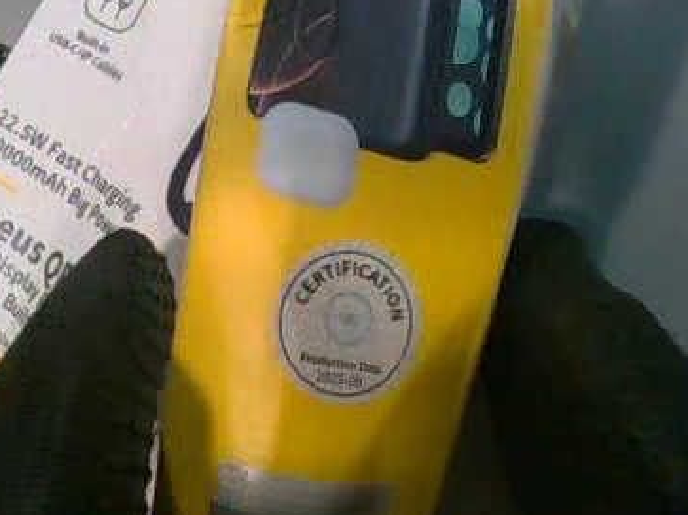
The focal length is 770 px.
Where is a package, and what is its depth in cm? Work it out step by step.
Location: (406, 4)
Edge pixels: (204, 157), (508, 240)
Span in the image = sqrt((508 - 204)^2 + (240 - 157)^2) = 315 px
Physical span ≈ 3.3 cm
Distance from the camera = focal length * physical span / span in the image = 770 * 3.3 / 315 = 8.1 cm
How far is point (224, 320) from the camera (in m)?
0.079
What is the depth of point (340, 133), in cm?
7.9
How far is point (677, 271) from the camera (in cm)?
9.1
